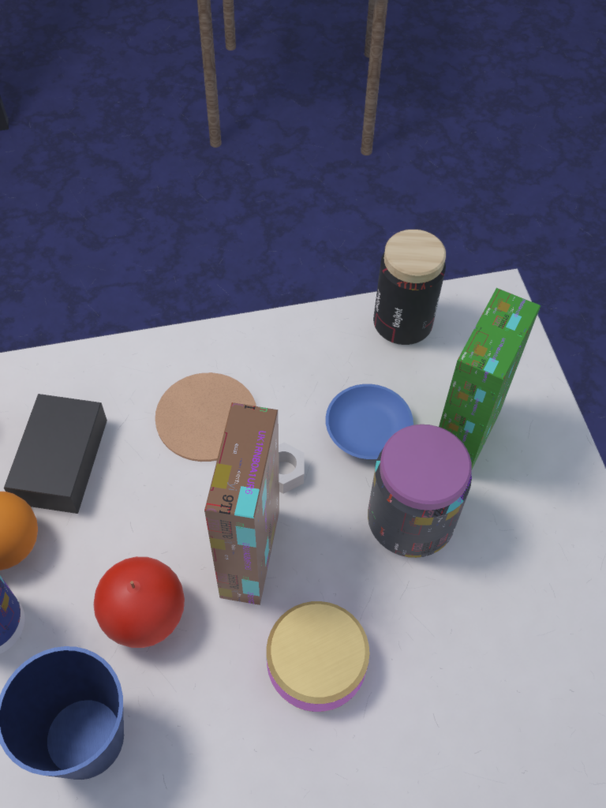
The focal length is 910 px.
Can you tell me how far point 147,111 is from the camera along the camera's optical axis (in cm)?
236.0

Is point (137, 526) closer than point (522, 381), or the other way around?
point (137, 526)

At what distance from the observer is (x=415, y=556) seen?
2.688ft

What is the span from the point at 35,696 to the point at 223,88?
200.9 cm

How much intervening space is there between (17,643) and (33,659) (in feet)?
0.370

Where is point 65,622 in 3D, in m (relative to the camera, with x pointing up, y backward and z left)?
(-0.190, -0.790, 0.205)

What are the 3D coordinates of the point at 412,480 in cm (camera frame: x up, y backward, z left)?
(-6.2, -74.4, -8.9)

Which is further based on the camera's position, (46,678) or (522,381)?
(522,381)

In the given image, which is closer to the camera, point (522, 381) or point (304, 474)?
point (304, 474)

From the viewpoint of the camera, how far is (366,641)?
2.470ft

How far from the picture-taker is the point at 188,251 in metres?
2.112

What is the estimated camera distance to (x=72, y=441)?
2.776 feet

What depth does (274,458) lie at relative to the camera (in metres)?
0.731

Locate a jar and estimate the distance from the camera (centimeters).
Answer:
(419, 490), 73.9 centimeters

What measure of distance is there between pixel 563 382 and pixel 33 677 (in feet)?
1.888

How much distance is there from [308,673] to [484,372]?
0.280m

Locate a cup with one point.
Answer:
[62,714]

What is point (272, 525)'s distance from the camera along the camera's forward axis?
801 mm

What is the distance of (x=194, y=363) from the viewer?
937 millimetres
